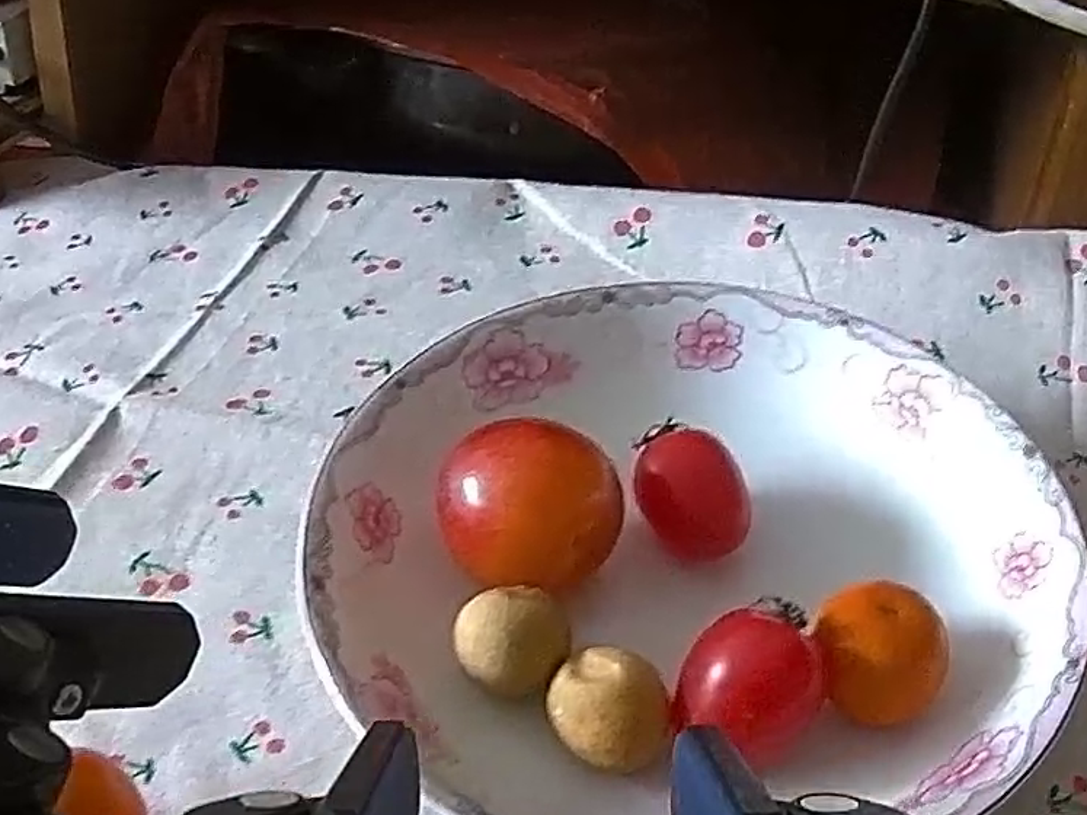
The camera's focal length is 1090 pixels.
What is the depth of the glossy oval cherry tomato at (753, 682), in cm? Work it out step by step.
Real size ≈ 2.9 cm
Edges: (690, 649), (815, 715)
Size in pixels = sqrt((815 - 690)^2 + (715 - 649)^2) = 141 px
Depth = focal length * real size / size in pixels = 1090 * 2.9 / 141 = 22.4 cm
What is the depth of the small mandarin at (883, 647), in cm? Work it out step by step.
Real size ≈ 3.2 cm
Edges: (866, 582), (905, 725)
Size in pixels = sqrt((905 - 866)^2 + (725 - 582)^2) = 148 px
Depth = focal length * real size / size in pixels = 1090 * 3.2 / 148 = 23.6 cm
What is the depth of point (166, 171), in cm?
41.9
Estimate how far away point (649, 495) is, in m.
0.264
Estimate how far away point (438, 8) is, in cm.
43.3
